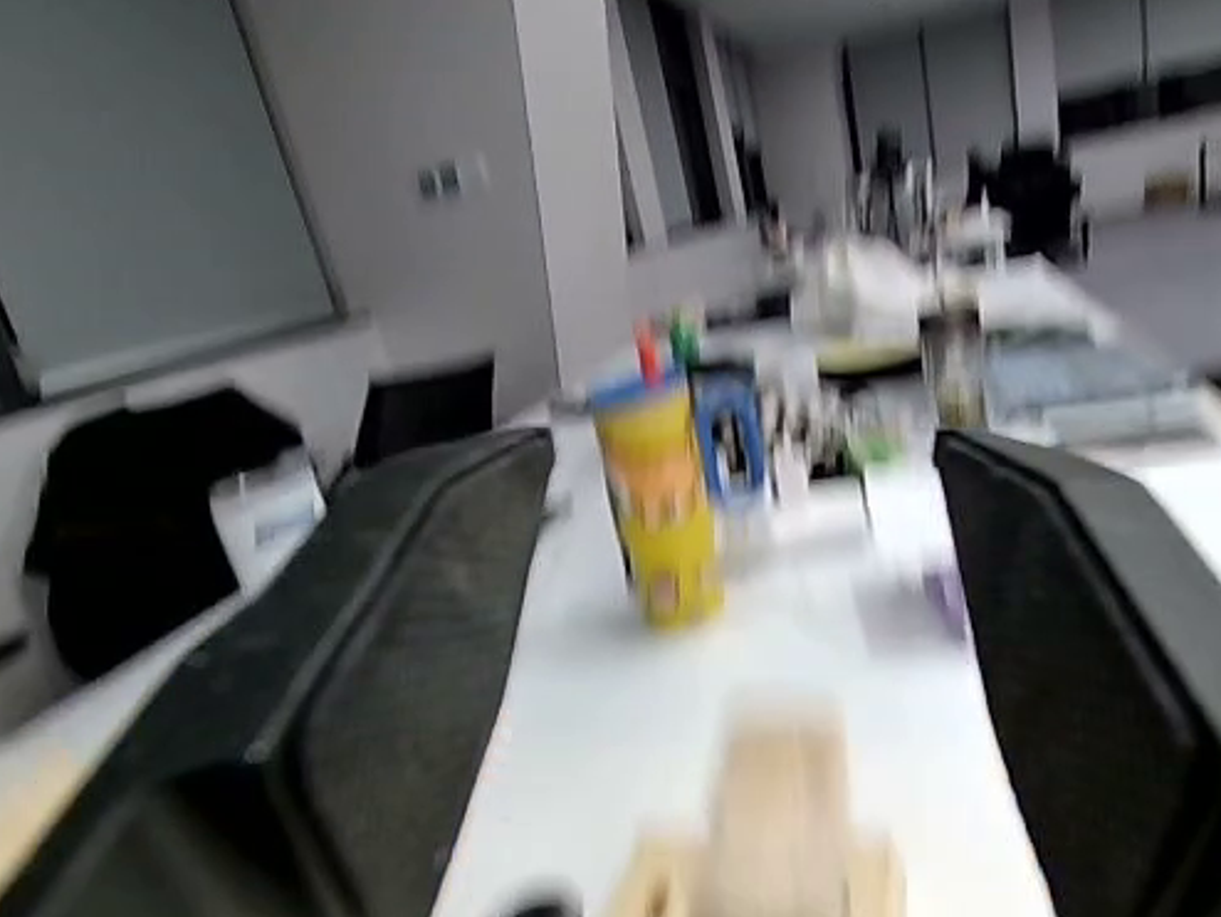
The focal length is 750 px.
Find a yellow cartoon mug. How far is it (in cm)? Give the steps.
Pixel: (663, 512)
Endpoints: (636, 380), (684, 622)
Size in pixels = √((684 - 636)² + (622 - 380)²) = 247 px
Physical size ≈ 20.8 cm
Depth = focal length × physical size / size in pixels = 750 × 20.8 / 247 = 63.2 cm
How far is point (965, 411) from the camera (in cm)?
78.8
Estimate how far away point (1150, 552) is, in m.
0.062
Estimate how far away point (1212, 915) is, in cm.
5.2
